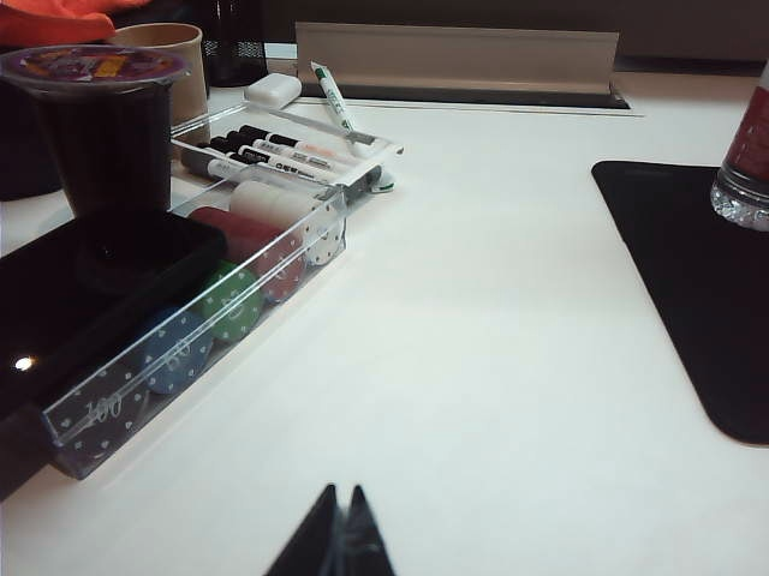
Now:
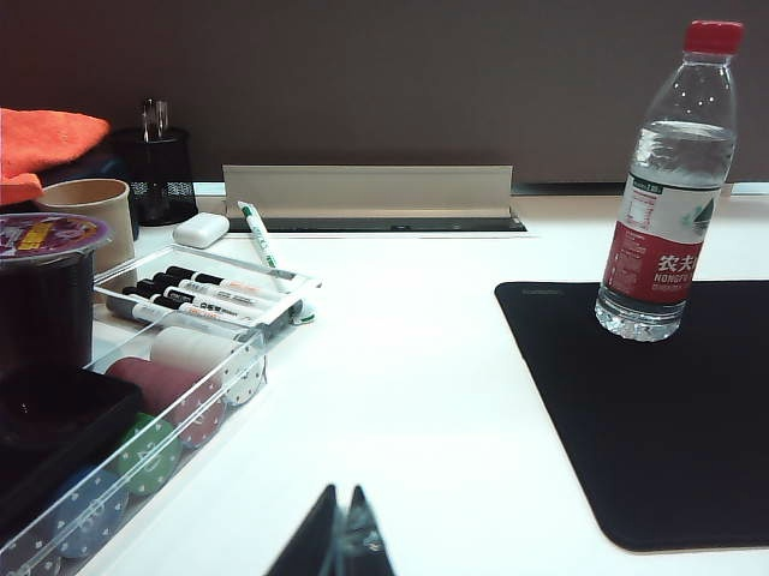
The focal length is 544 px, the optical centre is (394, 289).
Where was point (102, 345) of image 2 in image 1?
[179, 197]
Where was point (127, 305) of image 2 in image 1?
[203, 159]
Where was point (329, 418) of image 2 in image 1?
[411, 286]
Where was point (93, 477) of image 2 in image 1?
[179, 316]
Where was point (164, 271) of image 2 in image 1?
[237, 130]
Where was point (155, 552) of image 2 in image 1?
[240, 396]
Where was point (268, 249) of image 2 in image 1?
[344, 113]
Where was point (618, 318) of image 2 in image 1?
[739, 202]
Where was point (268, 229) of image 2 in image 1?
[343, 95]
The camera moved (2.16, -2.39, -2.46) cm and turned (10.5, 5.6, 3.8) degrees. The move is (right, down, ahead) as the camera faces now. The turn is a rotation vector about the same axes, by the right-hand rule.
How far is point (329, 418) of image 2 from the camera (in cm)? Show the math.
Same point in image 1: (411, 286)
Lens distortion: small
Corrected for the turn = (411, 286) rotated by (-10.5, -5.6, -3.8) degrees = (361, 387)
Parallax in x = 361 - 329 = 32 px
Pixels from centre = 361 - 394 = -33 px
Depth = (focal length * move right - pixels from centre * move ahead) / parallax = (544 * 2.16 - (-33) * (-2.46)) / 32 = (1175.04 - 81.18) / 32 = 1093.86 / 32 = 34.2 cm
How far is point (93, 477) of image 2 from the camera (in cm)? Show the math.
Same point in image 1: (179, 316)
Lens distortion: small
Corrected for the turn = (179, 316) rotated by (-10.5, -5.6, -3.8) degrees = (113, 439)
Parallax in y = 439 - 477 = -38 px
Pixels from centre = 439 - 289 = 150 px
Depth = (focal length * move down - pixels from centre * move ahead) / parallax = (544 * (-2.39) - 150 * (-2.46)) / (-38) = (-1300.16 - (-369)) / (-38) = -931.16 / (-38) = 24.5 cm
